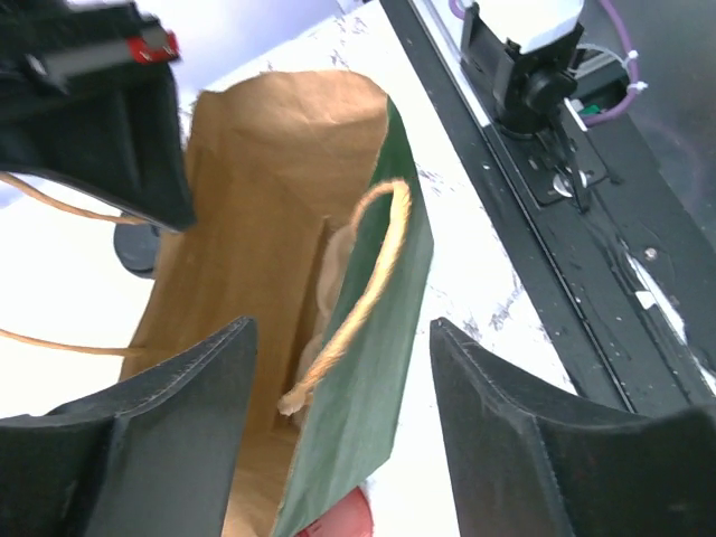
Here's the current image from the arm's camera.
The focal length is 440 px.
The surface at 461,263 is farther from the camera than the surface at 465,37 by 0.085 metres.
Checking the surface at 614,294 against the surface at 361,62, the farther from the camera turns out to be the surface at 361,62.
Seen from the camera, the surface at 403,488 lies at a depth of 0.412 metres.
The surface at 687,189 lies at roughly 0.398 metres from the camera.
The surface at 403,488 and the surface at 361,62 sit about 0.483 metres from each other.
